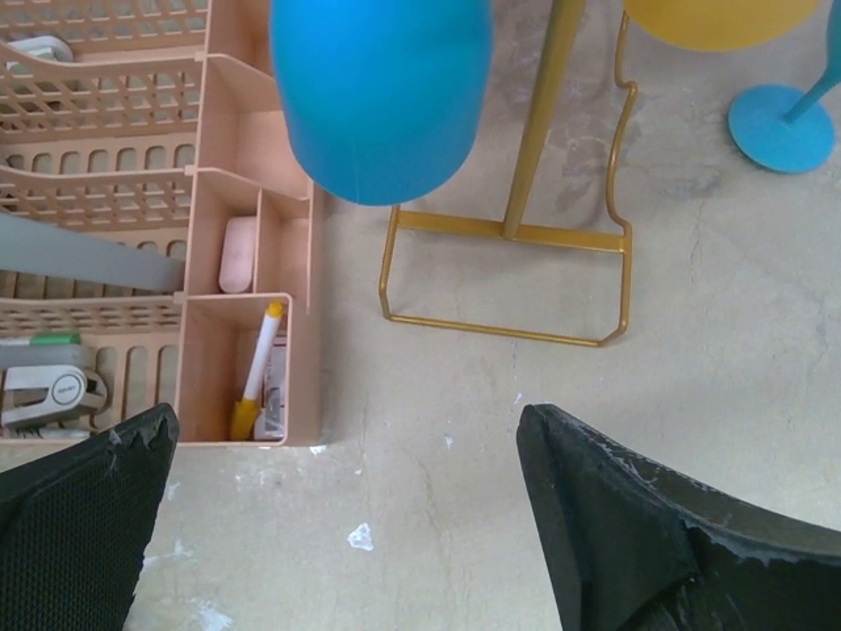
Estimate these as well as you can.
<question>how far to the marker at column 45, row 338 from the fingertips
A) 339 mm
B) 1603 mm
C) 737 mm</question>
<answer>A) 339 mm</answer>
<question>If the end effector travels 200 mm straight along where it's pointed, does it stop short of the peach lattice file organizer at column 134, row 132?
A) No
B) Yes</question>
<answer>B) Yes</answer>
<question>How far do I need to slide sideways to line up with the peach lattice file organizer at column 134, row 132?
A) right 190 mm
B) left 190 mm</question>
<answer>B) left 190 mm</answer>
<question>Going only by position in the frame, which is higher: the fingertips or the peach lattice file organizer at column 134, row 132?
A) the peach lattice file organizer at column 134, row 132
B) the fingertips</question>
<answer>A) the peach lattice file organizer at column 134, row 132</answer>
